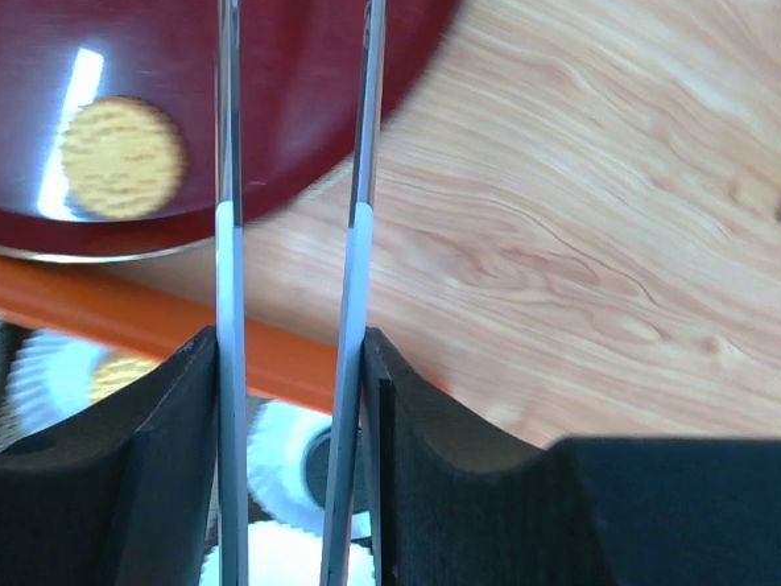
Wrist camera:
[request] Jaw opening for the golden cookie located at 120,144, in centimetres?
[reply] Approx. 4.7 centimetres
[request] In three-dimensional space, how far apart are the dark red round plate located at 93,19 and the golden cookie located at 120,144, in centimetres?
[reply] Approx. 4.8 centimetres
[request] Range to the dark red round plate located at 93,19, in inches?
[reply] Approx. 8.5 inches
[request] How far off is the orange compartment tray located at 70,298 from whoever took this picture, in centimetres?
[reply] Approx. 21.4 centimetres
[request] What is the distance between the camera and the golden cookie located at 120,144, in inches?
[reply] Approx. 8.7 inches
